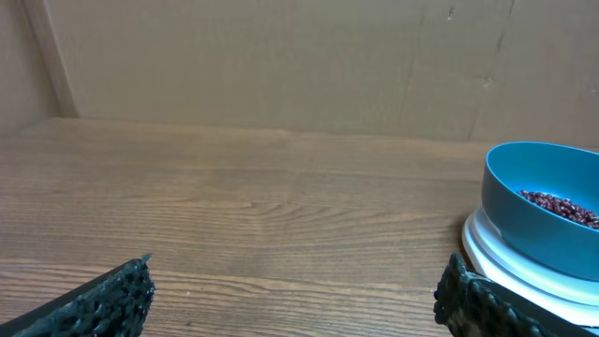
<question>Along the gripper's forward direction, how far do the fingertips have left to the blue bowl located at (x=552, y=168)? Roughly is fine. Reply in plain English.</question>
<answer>The fingertips would come level with the blue bowl located at (x=552, y=168) after a forward move of 0.25 m.</answer>
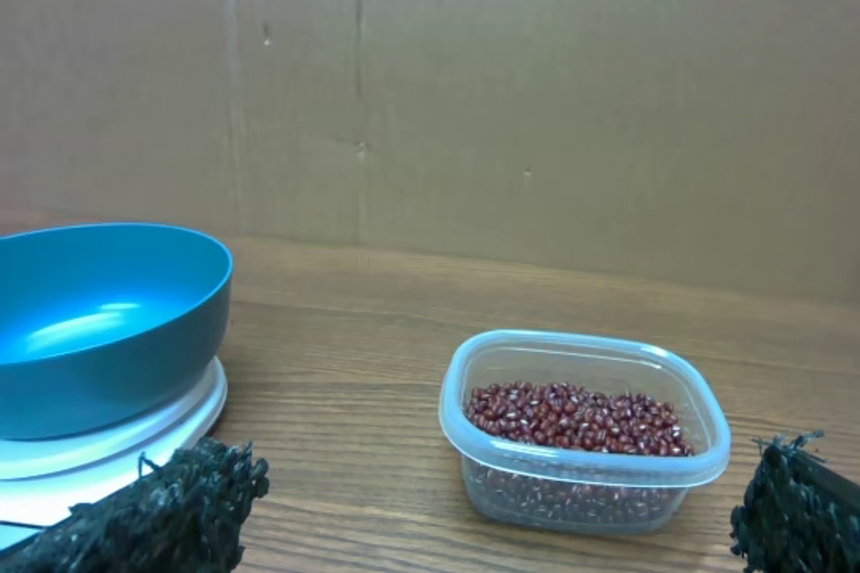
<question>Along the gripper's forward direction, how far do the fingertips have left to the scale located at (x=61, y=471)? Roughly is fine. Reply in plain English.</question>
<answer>The fingertips would come level with the scale located at (x=61, y=471) after a forward move of 0.13 m.</answer>
